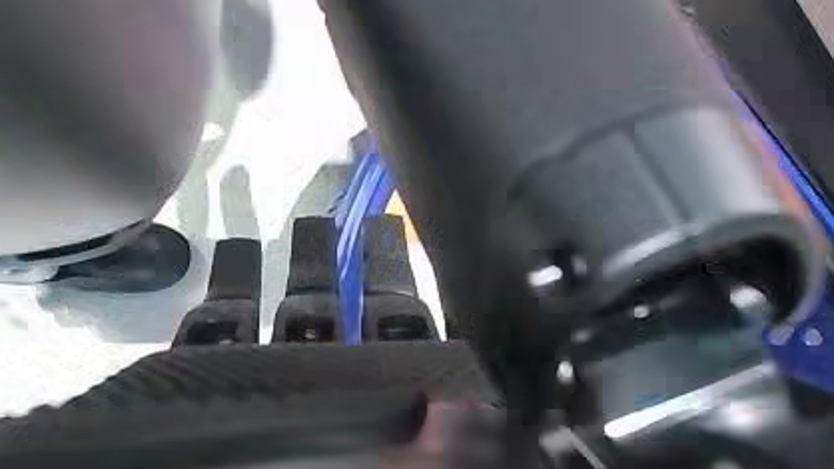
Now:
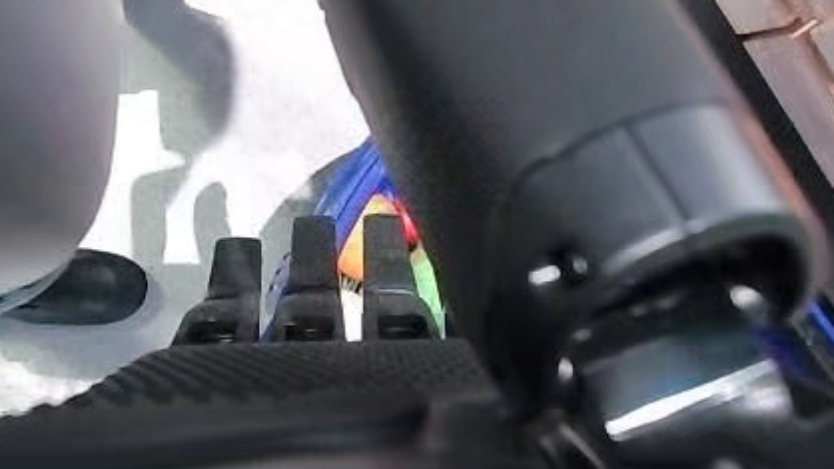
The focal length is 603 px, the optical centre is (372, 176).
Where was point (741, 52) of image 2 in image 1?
[789, 0]
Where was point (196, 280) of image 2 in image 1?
hidden
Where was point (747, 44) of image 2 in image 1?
out of view
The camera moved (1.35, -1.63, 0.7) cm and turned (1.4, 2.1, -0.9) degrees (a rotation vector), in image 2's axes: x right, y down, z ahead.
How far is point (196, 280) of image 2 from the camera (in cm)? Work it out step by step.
Match in image 1: hidden, so can't triangulate
Depth: about 57.0 cm
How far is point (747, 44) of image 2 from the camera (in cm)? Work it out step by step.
Match in image 1: out of view, so can't triangulate
Depth: about 35.7 cm
